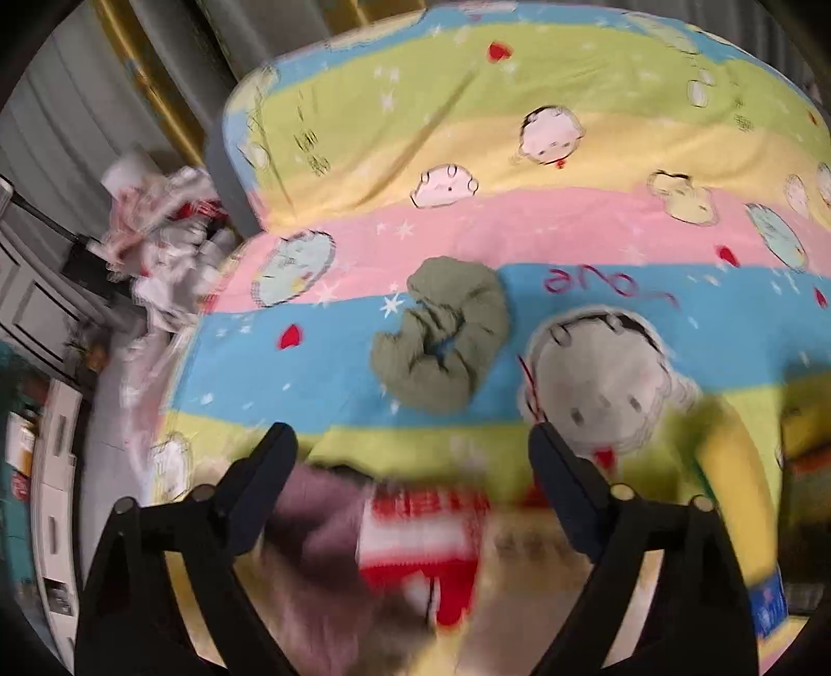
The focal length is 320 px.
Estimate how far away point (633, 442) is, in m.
0.153
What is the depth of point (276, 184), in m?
0.337
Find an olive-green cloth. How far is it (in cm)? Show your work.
Location: (442, 342)
Endpoints: (401, 403), (484, 265)
Apparent span = √((484 - 401)² + (403 - 265)²) = 161 px
Physical span ≈ 10.0 cm
Distance from the camera = focal length · physical span / apparent span = 320 · 10.0 / 161 = 19.9 cm
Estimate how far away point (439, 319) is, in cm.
19.5
